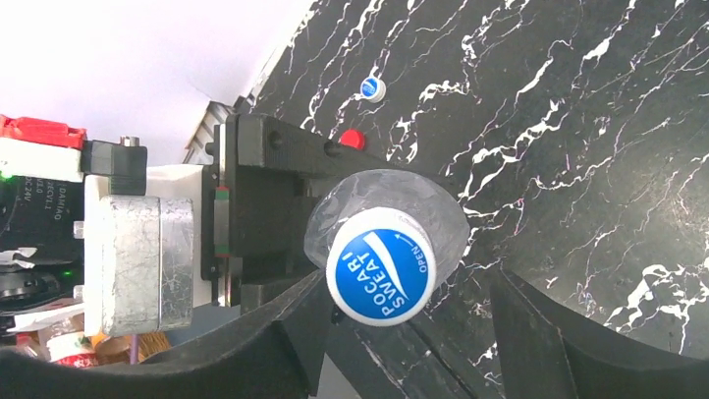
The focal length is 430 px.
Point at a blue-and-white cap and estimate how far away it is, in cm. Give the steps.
Pixel: (380, 261)
Opposite edges: (381, 207), (381, 325)
Apparent span = 325 − 207 = 118 px
True span ≈ 3.1 cm
Distance = focal length × true span ÷ apparent span = 430 × 3.1 ÷ 118 = 11.3 cm
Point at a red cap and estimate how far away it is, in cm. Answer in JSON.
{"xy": [354, 135], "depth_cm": 55.9}
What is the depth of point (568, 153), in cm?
44.8
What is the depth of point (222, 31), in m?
0.631
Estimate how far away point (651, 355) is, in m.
0.073
